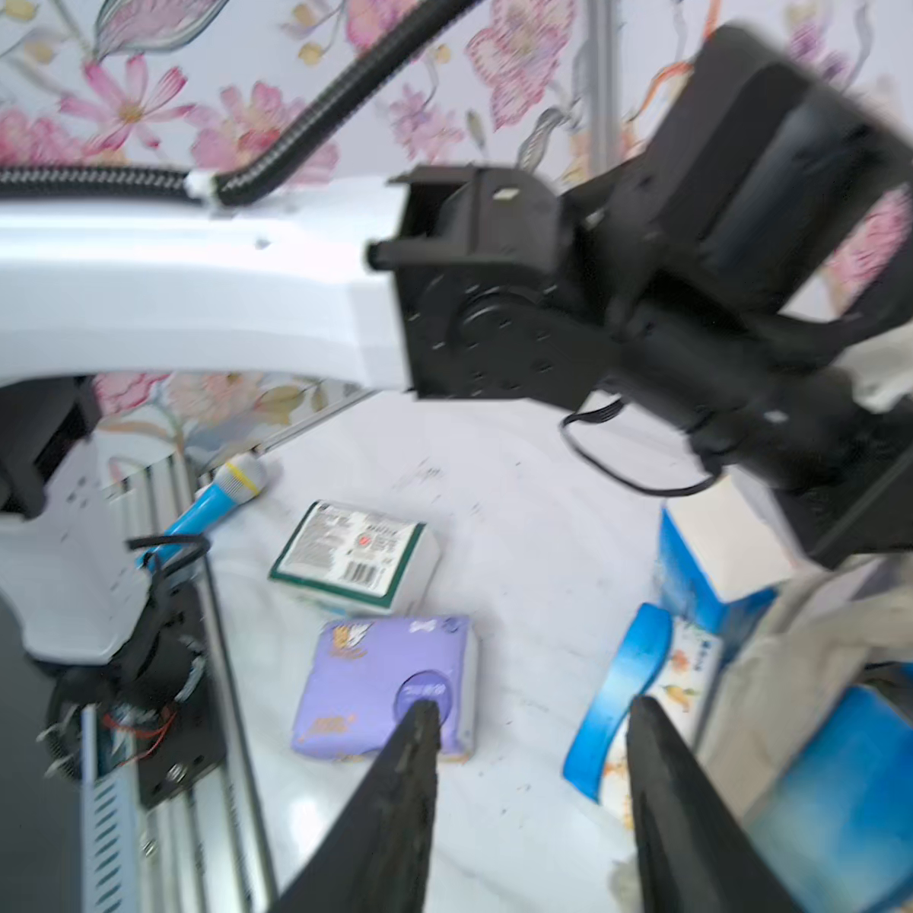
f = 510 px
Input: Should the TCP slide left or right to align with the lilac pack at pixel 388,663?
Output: left
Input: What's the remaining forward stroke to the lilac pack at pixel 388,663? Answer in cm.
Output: around 24.0cm
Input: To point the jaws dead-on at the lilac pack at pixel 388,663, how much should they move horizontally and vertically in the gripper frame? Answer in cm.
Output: 12.2cm left, then 26.0cm down
